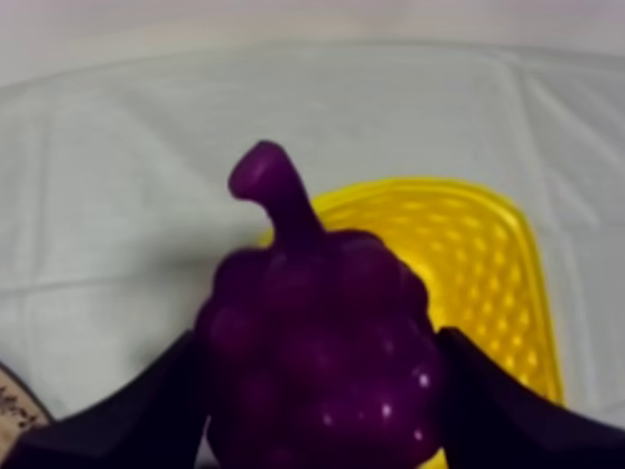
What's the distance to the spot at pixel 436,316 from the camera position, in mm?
369 mm
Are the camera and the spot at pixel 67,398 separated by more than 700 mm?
nope
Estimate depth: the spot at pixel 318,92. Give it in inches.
16.2 in
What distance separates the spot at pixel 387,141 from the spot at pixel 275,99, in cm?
10.3 cm
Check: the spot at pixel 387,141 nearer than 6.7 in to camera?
nope
